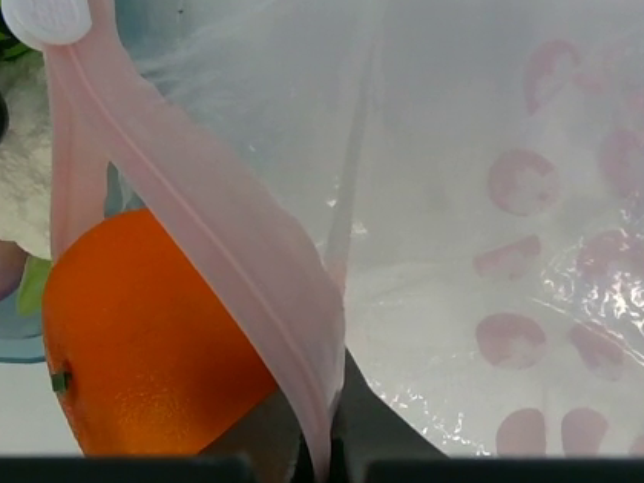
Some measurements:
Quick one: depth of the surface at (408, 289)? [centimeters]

roughly 32.0 cm

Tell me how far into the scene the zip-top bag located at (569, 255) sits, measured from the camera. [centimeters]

roughly 29.1 cm

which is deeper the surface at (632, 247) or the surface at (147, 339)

the surface at (632, 247)

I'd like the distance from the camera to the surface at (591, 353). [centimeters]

roughly 29.4 cm

